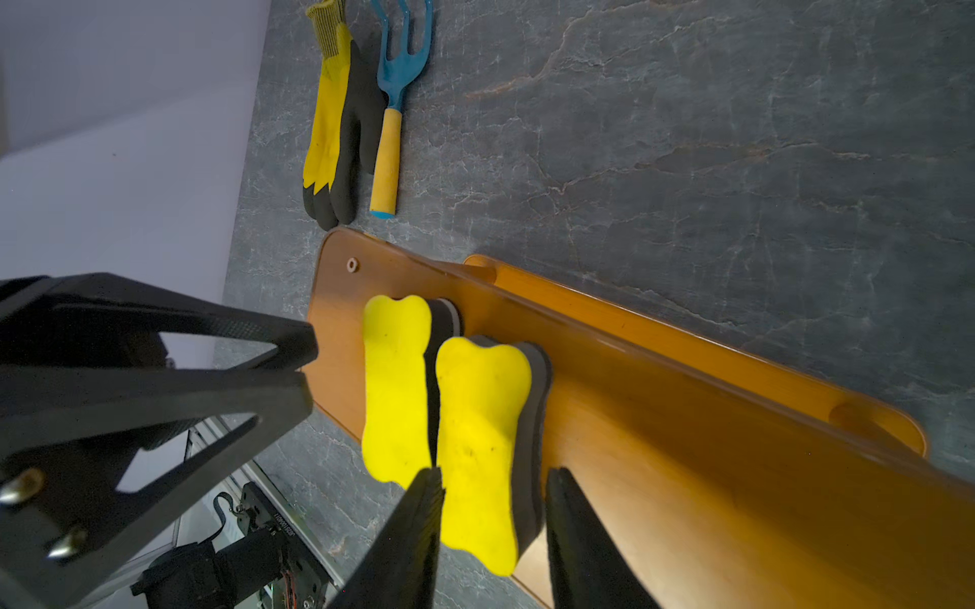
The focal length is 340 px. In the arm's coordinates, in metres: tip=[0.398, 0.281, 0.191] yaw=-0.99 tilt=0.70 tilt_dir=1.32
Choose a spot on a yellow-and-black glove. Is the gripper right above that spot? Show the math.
Yellow-and-black glove: at (347, 128)
Going straight down, the gripper lands at: (520, 464)
Error right in the picture ≈ -0.259 m
Error up in the picture ≈ 0.224 m
Picture right, in the arm's axes = (cos(yaw), sin(yaw)) = (cos(-0.99), sin(-0.99)) = (0.549, -0.836)
Picture up, in the arm's axes = (-sin(yaw), cos(yaw)) = (0.836, 0.549)
Move = error right · picture right + error up · picture up = -0.259 · (0.549, -0.836) + 0.224 · (0.836, 0.549) = (0.045, 0.340) m
New position = tip + move = (0.398, 0.281) + (0.045, 0.340) = (0.443, 0.621) m
Length of the move = √(0.045² + 0.340²) = 0.343 m
Lined up (within 0.02 m)? 0.343 ≥ 0.02, so no
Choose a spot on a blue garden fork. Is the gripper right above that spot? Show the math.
Blue garden fork: at (397, 72)
Going straight down, the gripper lands at: (520, 464)
Error right in the picture ≈ -0.209 m
Error up in the picture ≈ 0.274 m
Picture right, in the arm's axes = (cos(yaw), sin(yaw)) = (cos(-0.99), sin(-0.99)) = (0.549, -0.836)
Picture up, in the arm's axes = (-sin(yaw), cos(yaw)) = (0.836, 0.549)
Move = error right · picture right + error up · picture up = -0.209 · (0.549, -0.836) + 0.274 · (0.836, 0.549) = (0.114, 0.325) m
New position = tip + move = (0.398, 0.281) + (0.114, 0.325) = (0.512, 0.606) m
Length of the move = √(0.114² + 0.325²) = 0.344 m
Lined up (within 0.02 m)? 0.344 ≥ 0.02, so no
